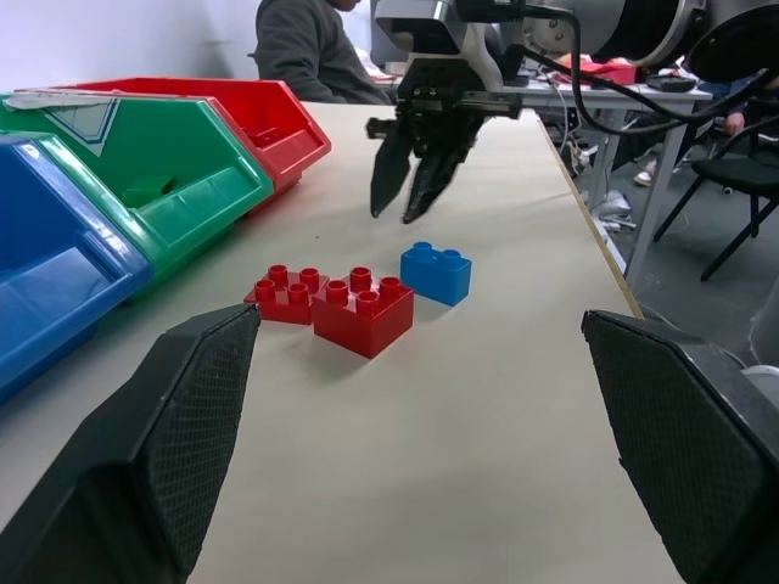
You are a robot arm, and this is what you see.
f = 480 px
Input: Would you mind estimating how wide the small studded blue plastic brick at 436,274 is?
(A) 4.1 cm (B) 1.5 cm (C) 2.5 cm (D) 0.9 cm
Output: C
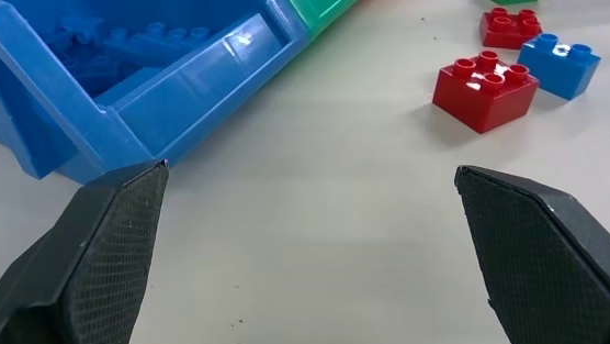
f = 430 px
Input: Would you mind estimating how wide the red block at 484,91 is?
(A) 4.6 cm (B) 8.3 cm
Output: A
